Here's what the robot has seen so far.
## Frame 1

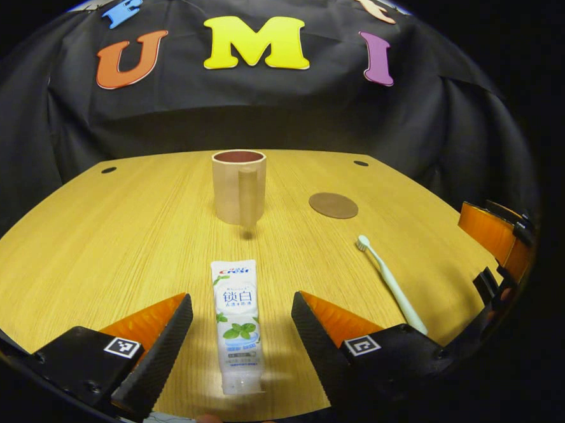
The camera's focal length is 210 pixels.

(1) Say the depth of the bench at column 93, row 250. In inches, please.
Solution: From where the picture was taken, the bench at column 93, row 250 is about 6.7in away.
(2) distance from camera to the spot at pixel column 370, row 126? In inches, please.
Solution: Measured from the camera, the spot at pixel column 370, row 126 is 25.9in away.
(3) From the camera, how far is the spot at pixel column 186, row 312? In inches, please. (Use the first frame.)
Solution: Seen from the camera, the spot at pixel column 186, row 312 lies at a depth of 4.5in.
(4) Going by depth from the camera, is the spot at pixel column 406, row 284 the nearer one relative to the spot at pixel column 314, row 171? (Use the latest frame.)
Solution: yes
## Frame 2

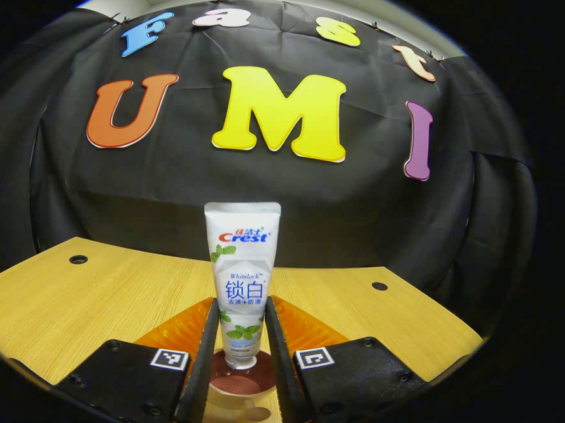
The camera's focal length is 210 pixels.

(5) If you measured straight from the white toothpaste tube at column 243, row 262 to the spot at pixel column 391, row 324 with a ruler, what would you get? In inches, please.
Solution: The segment joining the white toothpaste tube at column 243, row 262 and the spot at pixel column 391, row 324 has a length of 15.1in.
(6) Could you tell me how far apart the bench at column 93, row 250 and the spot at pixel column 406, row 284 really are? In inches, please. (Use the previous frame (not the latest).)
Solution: The vector from the bench at column 93, row 250 to the spot at pixel column 406, row 284 has a length of 15.5in.
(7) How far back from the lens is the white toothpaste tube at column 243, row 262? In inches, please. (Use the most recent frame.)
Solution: The range from the camera to the white toothpaste tube at column 243, row 262 is 4.1in.
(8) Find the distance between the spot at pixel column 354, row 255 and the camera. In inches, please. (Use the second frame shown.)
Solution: The spot at pixel column 354, row 255 sits 22.6in from the camera.
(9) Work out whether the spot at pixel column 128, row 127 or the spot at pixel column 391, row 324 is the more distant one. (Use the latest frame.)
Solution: Of the spot at pixel column 128, row 127 and the spot at pixel column 391, row 324, the one with the larger depth is the spot at pixel column 128, row 127.
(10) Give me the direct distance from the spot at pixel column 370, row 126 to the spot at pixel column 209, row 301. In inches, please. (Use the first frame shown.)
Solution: distance from the spot at pixel column 370, row 126 to the spot at pixel column 209, row 301 is roughly 31.0in
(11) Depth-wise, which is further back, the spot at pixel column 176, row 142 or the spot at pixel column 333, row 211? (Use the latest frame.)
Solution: Of the spot at pixel column 176, row 142 and the spot at pixel column 333, row 211, the more distant from the viewpoint is the spot at pixel column 333, row 211.
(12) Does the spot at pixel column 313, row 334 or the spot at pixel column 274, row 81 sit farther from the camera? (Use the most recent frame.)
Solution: Of the two, the spot at pixel column 313, row 334 and the spot at pixel column 274, row 81, the farther is the spot at pixel column 274, row 81.
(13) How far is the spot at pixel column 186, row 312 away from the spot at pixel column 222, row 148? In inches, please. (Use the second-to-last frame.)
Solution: The distance from the spot at pixel column 186, row 312 to the spot at pixel column 222, row 148 is 23.5in.
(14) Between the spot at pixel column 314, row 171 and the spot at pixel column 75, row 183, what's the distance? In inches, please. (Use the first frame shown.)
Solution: As the crow flies, the spot at pixel column 314, row 171 to the spot at pixel column 75, row 183 is 25.4in.
